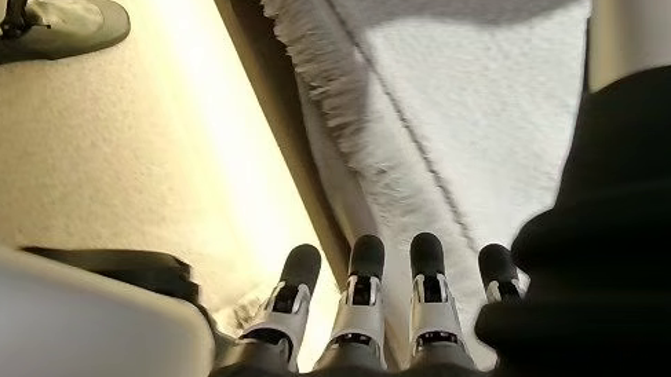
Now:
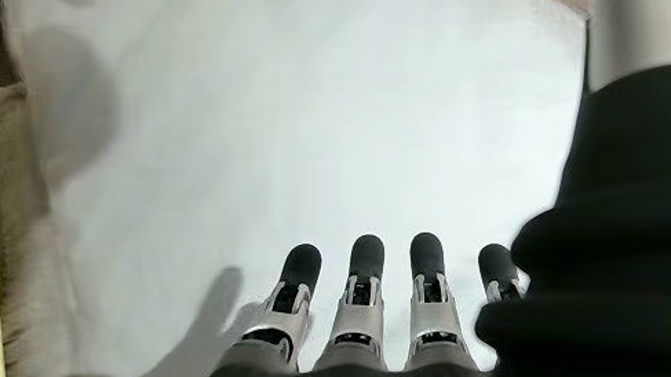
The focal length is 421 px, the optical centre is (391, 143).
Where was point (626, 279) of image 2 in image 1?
on the gripper
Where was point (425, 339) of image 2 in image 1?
on the gripper
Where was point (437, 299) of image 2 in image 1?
on the gripper
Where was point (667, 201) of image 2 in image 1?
on the gripper
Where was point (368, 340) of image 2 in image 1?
on the gripper
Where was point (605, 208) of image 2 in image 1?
on the gripper
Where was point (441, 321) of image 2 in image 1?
on the gripper
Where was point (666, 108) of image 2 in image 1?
on the gripper
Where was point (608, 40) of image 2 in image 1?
on the gripper
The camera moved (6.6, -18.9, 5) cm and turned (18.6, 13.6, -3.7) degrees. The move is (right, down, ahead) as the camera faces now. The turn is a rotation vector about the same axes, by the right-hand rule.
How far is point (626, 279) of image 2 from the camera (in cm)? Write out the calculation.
Match in image 1: it moves with the camera, so can't triangulate
Estimated depth ≈ 5.0 cm
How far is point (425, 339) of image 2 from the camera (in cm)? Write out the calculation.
Match in image 1: it moves with the camera, so can't triangulate
Estimated depth ≈ 9.4 cm
